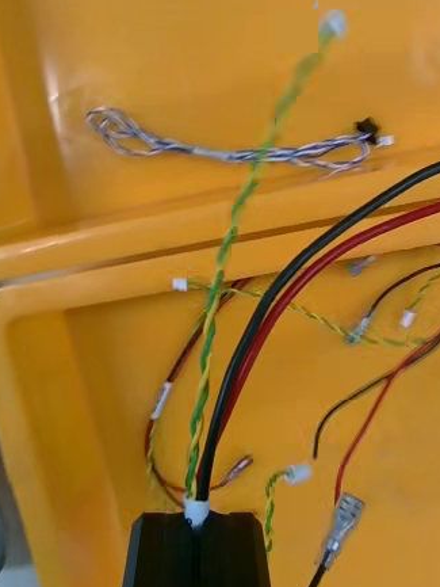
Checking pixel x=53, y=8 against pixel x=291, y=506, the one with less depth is pixel x=53, y=8.
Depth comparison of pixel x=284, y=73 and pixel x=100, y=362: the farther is pixel x=100, y=362.
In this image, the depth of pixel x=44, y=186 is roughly 11 inches.
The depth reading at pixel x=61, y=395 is 11 inches.
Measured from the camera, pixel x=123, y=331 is 12 inches away.
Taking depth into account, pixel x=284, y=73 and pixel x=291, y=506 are 9 inches apart.
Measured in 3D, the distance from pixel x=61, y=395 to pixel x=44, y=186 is 4 inches.
